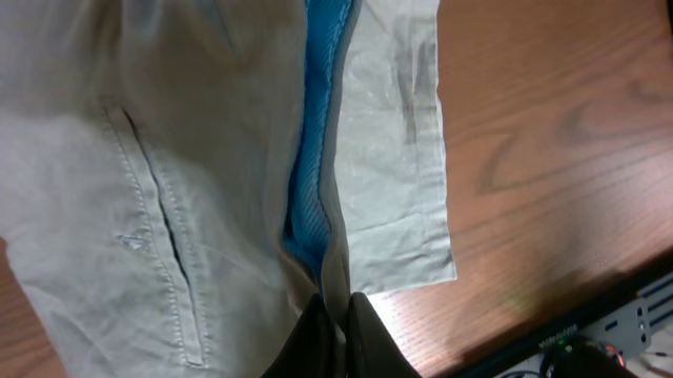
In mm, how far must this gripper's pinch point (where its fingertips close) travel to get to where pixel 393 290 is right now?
224

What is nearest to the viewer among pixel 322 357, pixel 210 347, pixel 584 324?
pixel 322 357

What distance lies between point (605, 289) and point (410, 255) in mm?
241

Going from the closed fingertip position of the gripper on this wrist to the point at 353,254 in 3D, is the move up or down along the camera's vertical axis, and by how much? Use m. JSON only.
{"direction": "down", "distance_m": 0.021}

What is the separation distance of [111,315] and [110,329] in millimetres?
11

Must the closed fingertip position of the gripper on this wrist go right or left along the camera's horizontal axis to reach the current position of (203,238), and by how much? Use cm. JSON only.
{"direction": "left", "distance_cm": 9.6}

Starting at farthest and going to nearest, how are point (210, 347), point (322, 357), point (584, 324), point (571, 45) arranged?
1. point (584, 324)
2. point (571, 45)
3. point (210, 347)
4. point (322, 357)

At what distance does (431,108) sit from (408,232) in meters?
0.106

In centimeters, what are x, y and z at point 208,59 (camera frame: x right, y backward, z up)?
(-8.7, -22.7, 8.7)

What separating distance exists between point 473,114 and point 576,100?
0.106 metres

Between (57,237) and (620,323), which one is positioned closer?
(57,237)

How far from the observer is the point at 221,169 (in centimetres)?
23.6

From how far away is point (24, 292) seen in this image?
23.4 centimetres

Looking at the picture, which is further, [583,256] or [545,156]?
[583,256]

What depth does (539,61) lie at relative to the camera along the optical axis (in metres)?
0.292

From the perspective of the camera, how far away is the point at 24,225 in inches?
8.79

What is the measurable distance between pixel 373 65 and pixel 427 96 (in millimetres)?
52

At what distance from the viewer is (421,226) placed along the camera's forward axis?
0.299 m

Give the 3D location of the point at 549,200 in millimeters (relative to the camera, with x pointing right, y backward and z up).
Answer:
(201, -325, -10)

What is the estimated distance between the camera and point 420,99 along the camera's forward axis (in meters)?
0.272

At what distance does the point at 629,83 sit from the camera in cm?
31.8

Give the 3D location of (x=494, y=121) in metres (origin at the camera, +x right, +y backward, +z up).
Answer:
(0.134, -0.294, 0.059)

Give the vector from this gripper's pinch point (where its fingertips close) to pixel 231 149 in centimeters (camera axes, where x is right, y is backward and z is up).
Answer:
(-7.3, -13.9, 6.1)

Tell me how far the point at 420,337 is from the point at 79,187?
1.003ft

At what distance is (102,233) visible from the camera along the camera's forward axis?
0.235 m

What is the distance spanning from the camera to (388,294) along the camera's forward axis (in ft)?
1.006

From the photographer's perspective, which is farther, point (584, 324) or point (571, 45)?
point (584, 324)
